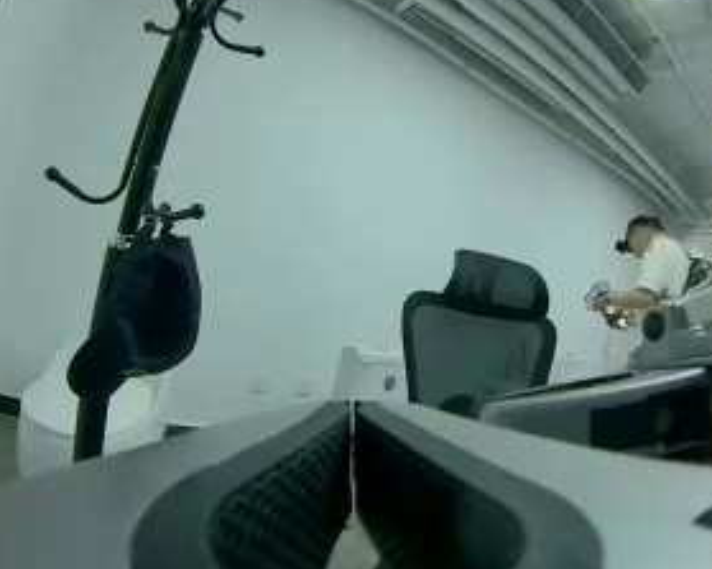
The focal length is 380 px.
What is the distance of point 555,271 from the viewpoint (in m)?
2.969

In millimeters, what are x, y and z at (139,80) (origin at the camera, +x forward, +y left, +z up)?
(1435, 995, 894)

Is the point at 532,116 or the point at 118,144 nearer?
the point at 118,144

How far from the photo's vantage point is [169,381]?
1.364 meters

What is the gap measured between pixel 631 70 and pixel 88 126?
321.8cm

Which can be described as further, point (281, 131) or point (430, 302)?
point (281, 131)

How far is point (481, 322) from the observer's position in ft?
3.655

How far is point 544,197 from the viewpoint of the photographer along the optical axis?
2.810 m

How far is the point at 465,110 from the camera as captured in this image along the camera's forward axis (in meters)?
2.332

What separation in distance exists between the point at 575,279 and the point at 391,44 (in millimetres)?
2473

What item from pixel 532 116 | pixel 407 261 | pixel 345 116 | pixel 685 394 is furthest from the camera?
pixel 532 116

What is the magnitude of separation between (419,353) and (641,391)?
3.040 feet

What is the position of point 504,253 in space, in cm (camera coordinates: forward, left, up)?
(264.3, -105.0, 19.6)

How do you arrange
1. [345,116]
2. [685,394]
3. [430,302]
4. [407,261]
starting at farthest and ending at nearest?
[407,261]
[345,116]
[430,302]
[685,394]

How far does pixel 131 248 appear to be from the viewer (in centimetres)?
48.6

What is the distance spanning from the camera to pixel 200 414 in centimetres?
183.2

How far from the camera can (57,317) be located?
146.2 centimetres

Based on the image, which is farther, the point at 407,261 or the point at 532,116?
the point at 532,116

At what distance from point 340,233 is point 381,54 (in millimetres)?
1093

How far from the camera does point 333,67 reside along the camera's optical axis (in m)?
1.864

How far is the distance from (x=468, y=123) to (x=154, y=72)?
1.920m

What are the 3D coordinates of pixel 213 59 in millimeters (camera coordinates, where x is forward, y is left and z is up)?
(1577, 698, 1065)

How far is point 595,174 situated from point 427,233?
2110 millimetres
